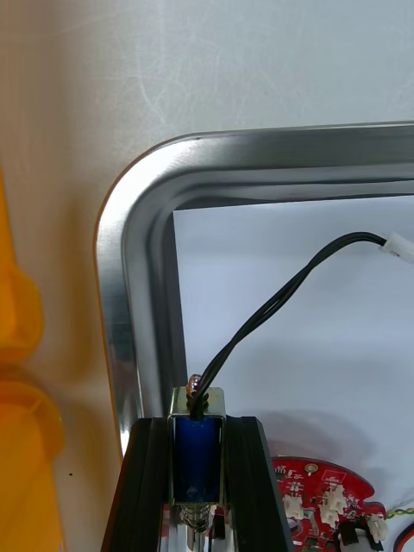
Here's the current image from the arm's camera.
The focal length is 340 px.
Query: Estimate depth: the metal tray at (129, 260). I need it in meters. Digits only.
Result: 0.121
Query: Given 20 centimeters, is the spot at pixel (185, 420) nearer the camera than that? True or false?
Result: true
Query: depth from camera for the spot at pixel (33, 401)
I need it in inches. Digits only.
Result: 6.2
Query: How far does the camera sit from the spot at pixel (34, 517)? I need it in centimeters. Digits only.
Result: 16.2
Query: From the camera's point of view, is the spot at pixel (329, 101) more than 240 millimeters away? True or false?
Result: false
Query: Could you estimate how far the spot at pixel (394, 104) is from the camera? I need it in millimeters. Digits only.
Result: 129
